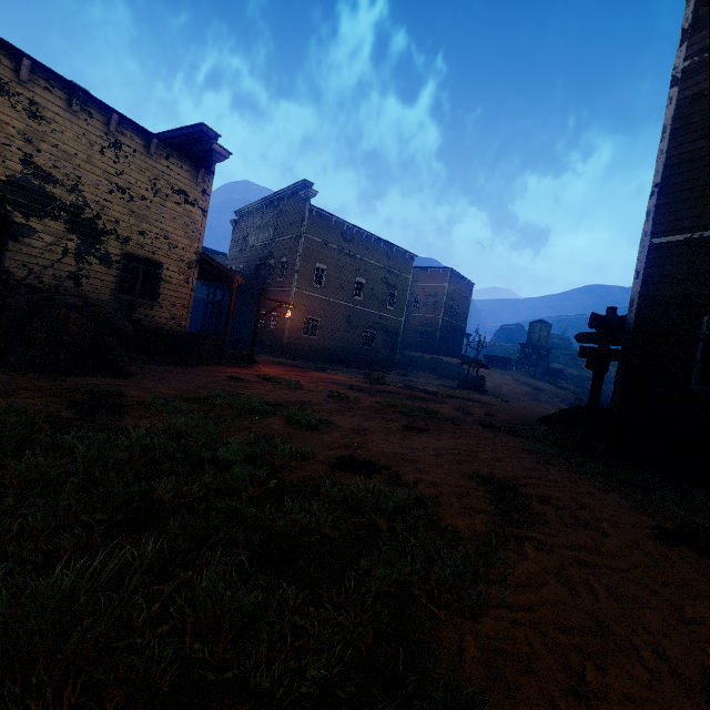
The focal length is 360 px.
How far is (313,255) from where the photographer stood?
26156mm

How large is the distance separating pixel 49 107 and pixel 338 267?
64.7 ft

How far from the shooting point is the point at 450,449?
21.1 ft

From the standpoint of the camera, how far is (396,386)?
17531 millimetres

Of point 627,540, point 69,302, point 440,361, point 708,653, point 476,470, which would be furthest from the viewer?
point 440,361

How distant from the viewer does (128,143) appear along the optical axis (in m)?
10.9

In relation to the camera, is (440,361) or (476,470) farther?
(440,361)

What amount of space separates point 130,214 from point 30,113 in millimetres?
3032

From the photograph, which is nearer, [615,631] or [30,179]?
[615,631]

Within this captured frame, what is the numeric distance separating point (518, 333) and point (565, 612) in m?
78.6

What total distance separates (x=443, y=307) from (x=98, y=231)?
1515 inches

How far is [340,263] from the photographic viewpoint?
27781 mm

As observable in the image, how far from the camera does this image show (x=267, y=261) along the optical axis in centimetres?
2897

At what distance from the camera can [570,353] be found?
183 ft

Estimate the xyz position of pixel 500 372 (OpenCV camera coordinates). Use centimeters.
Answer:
(1664, 196, 4050)

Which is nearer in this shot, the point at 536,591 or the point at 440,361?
the point at 536,591

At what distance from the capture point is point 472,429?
8.80m

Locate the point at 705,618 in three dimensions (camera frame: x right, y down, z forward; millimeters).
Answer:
(2459, 1851, 2494)

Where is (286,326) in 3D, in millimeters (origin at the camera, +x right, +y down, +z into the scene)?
(-4892, -2028, 25453)

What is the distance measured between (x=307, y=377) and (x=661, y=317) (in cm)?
1134

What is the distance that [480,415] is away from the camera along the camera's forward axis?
12.2 m

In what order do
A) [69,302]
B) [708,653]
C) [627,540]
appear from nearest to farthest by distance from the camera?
[708,653]
[627,540]
[69,302]

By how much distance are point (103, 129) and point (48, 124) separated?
1.38m
